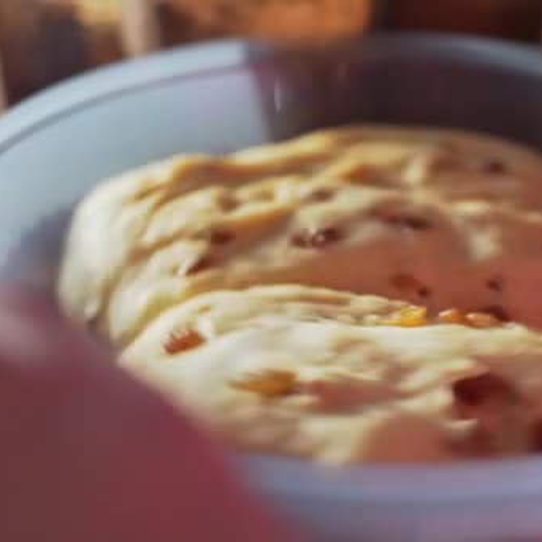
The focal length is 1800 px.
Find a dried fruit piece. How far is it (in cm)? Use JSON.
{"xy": [482, 390], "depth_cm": 42.5}
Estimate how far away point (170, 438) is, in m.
0.316
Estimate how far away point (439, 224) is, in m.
0.512
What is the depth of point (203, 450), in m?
0.319
